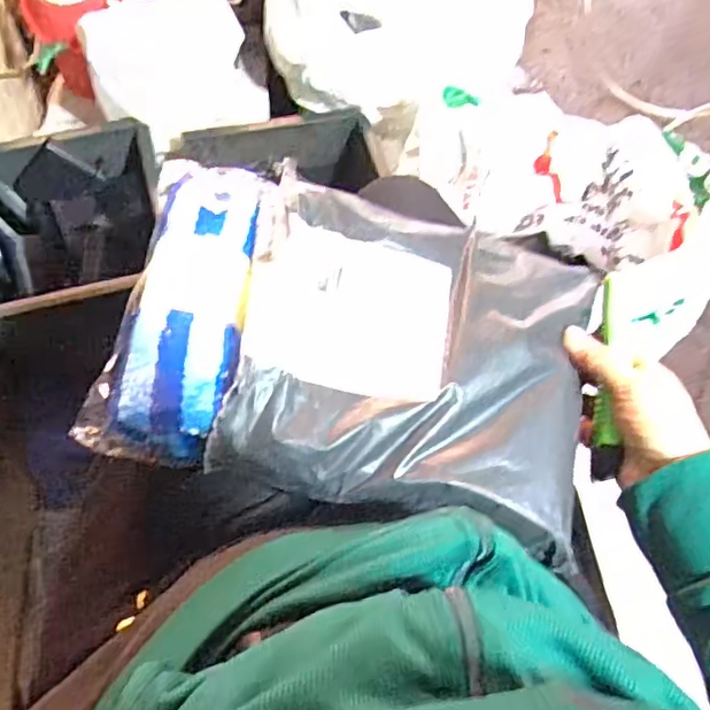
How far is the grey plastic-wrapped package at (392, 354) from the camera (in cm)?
43.1
